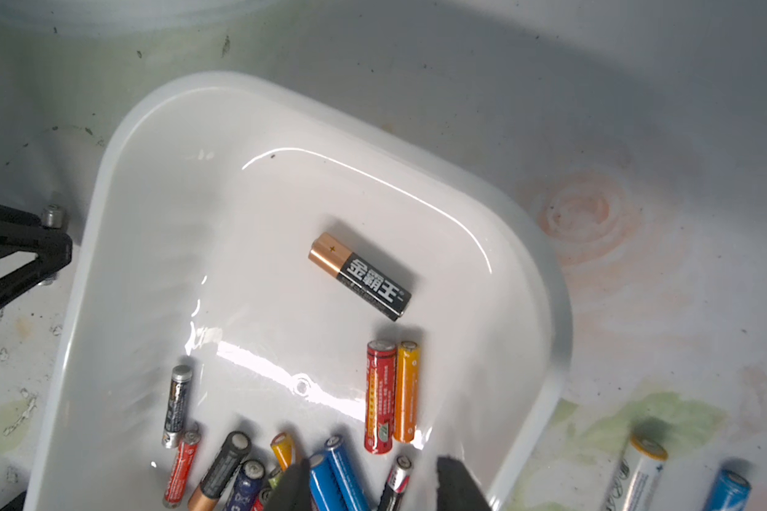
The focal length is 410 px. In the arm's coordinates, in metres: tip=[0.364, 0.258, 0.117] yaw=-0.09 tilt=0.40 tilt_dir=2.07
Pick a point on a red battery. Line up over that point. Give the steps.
Red battery: pixel (380, 350)
Where the gripper would land: (413, 322)
Offset right in the picture: about -0.014 m
Offset up in the picture: about -0.010 m
Picture right, in the arm's axes = (cos(yaw), sin(yaw)) = (cos(-0.09), sin(-0.09)) = (0.996, -0.090)
Picture up, in the arm's axes = (-sin(yaw), cos(yaw)) = (0.090, 0.996)
Move = offset right * picture right + offset up * picture up = -0.014 * (0.996, -0.090) + (-0.010) * (0.090, 0.996) = (-0.015, -0.009) m
Target = tip + move = (0.364, 0.258) + (-0.015, -0.009) = (0.349, 0.249) m
Distance to move = sqrt((-0.015)^2 + (-0.009)^2) = 0.017 m
Lined up before moving (within 0.02 m)? 0.017 < 0.02, so yes
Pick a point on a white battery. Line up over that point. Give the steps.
White battery: pixel (643, 460)
Where the gripper would land: (413, 322)
Offset right in the picture: about 0.096 m
Offset up in the picture: about -0.046 m
Picture right, in the arm's axes = (cos(yaw), sin(yaw)) = (cos(-0.09), sin(-0.09)) = (0.996, -0.090)
Picture up, in the arm's axes = (-sin(yaw), cos(yaw)) = (0.090, 0.996)
Move = offset right * picture right + offset up * picture up = 0.096 * (0.996, -0.090) + (-0.046) * (0.090, 0.996) = (0.091, -0.054) m
Target = tip + move = (0.364, 0.258) + (0.091, -0.054) = (0.455, 0.204) m
Distance to move = sqrt(0.091^2 + (-0.054)^2) = 0.106 m
Lined up before moving (within 0.02 m)? 0.106 >= 0.02, so no
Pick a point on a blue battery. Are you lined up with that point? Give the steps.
Blue battery: pixel (323, 486)
Where the gripper would land: (413, 322)
Offset right in the picture: about -0.043 m
Offset up in the picture: about -0.079 m
Picture right, in the arm's axes = (cos(yaw), sin(yaw)) = (cos(-0.09), sin(-0.09)) = (0.996, -0.090)
Picture up, in the arm's axes = (-sin(yaw), cos(yaw)) = (0.090, 0.996)
Move = offset right * picture right + offset up * picture up = -0.043 * (0.996, -0.090) + (-0.079) * (0.090, 0.996) = (-0.050, -0.075) m
Target = tip + move = (0.364, 0.258) + (-0.050, -0.075) = (0.314, 0.183) m
Distance to move = sqrt((-0.050)^2 + (-0.075)^2) = 0.090 m
Lined up (within 0.02 m)? 0.090 >= 0.02, so no
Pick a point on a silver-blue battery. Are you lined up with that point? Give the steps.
Silver-blue battery: pixel (335, 445)
Where the gripper would land: (413, 322)
Offset right in the picture: about -0.038 m
Offset up in the picture: about -0.061 m
Picture right, in the arm's axes = (cos(yaw), sin(yaw)) = (cos(-0.09), sin(-0.09)) = (0.996, -0.090)
Picture up, in the arm's axes = (-sin(yaw), cos(yaw)) = (0.090, 0.996)
Move = offset right * picture right + offset up * picture up = -0.038 * (0.996, -0.090) + (-0.061) * (0.090, 0.996) = (-0.043, -0.057) m
Target = tip + move = (0.364, 0.258) + (-0.043, -0.057) = (0.321, 0.201) m
Distance to move = sqrt((-0.043)^2 + (-0.057)^2) = 0.071 m
Lined up (within 0.02 m)? 0.071 >= 0.02, so no
